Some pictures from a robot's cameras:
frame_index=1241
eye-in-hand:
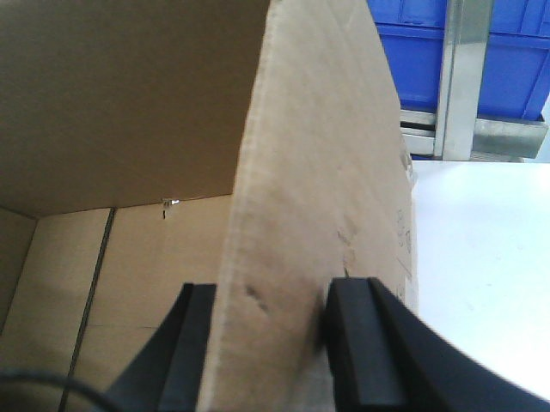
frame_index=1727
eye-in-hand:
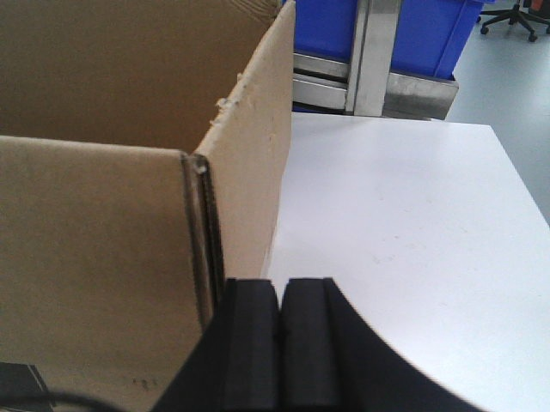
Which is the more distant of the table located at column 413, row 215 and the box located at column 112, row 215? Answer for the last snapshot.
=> table
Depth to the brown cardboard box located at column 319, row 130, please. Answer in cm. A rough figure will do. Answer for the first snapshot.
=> 11
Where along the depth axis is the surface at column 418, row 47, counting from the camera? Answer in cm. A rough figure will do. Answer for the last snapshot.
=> 69
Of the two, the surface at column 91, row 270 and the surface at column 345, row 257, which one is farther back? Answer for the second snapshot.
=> surface at column 345, row 257
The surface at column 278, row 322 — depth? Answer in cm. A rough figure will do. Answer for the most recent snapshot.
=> 9
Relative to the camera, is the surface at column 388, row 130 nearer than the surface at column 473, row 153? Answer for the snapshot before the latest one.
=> Yes.
